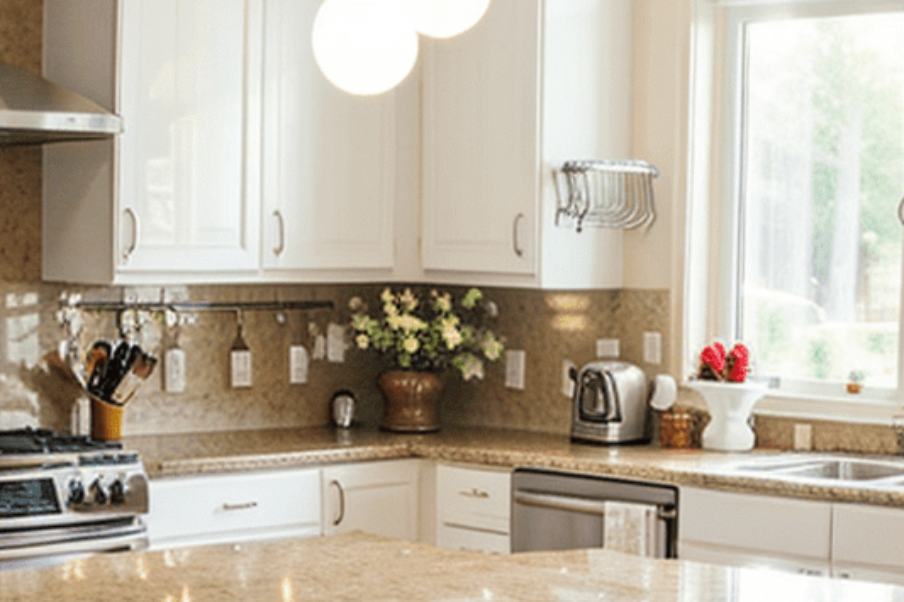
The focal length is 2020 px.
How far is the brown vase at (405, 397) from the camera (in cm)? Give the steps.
Endpoints: (377, 387), (443, 387)
Actual size ≈ 20.9 cm
Size in pixels = 443 − 377 = 66 px
Depth = focal length × actual size ÷ size in pixels = 2020 × 20.9 ÷ 66 = 639.7 cm
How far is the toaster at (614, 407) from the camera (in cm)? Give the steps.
Endpoints: (609, 361), (609, 444)
Actual size ≈ 24.4 cm
Size in pixels = 444 − 361 = 83 px
Depth = focal length × actual size ÷ size in pixels = 2020 × 24.4 ÷ 83 = 593.8 cm
